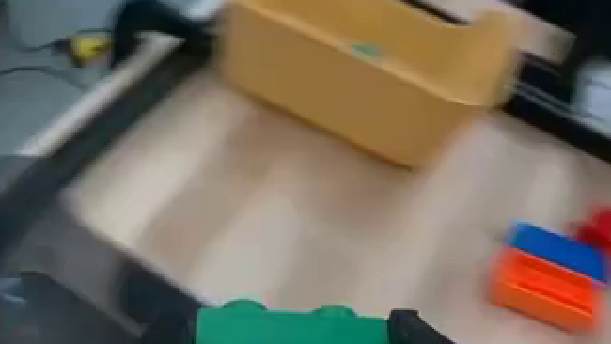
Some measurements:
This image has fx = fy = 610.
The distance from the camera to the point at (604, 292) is 0.438 m.
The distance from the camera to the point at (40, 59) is 1.642 m.
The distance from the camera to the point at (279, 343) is 0.095 m.
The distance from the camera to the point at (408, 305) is 0.381 m.
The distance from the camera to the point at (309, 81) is 0.433 m.
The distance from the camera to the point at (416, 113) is 0.415 m.
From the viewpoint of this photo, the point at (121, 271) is 0.289 m away.
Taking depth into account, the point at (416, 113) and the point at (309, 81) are 0.076 m apart.
